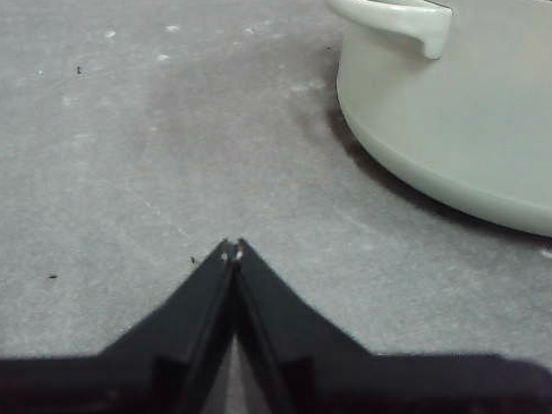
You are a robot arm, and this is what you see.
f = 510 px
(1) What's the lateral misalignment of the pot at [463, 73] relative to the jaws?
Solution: Looks like 10.8 centimeters to the right.
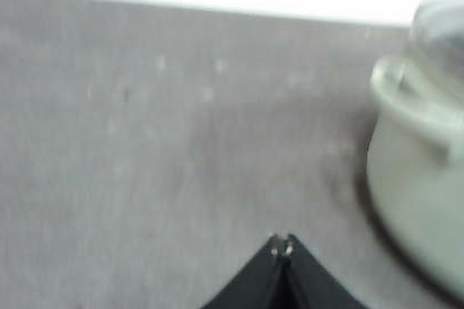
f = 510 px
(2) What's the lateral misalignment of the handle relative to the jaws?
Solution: Looks like 8.1 centimeters to the right.
